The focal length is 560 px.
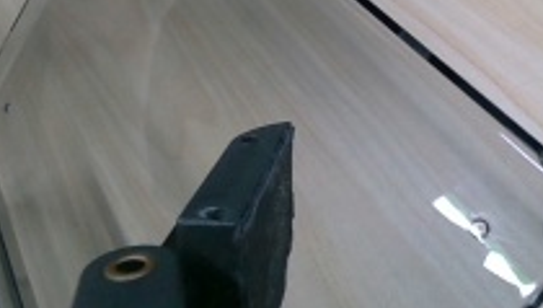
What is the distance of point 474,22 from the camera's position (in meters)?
0.266

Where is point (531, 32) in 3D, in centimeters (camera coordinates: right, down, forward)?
(12.6, -5.9, 25.4)

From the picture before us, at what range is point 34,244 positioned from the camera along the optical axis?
240mm

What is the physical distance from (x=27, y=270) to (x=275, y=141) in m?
0.174

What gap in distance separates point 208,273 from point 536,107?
7.88 inches

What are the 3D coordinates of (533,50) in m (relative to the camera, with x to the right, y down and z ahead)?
(0.123, -0.049, 0.247)

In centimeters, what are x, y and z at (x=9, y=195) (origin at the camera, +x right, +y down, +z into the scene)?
(-10.8, 1.7, 25.8)

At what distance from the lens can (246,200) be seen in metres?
0.076

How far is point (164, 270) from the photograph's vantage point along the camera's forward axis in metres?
0.068

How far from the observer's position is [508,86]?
0.777 ft

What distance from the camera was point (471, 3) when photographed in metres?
0.274

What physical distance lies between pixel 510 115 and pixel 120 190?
0.166 m

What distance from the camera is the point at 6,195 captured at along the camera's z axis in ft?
0.847

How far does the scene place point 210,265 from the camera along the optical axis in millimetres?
71

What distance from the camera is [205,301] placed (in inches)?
2.87
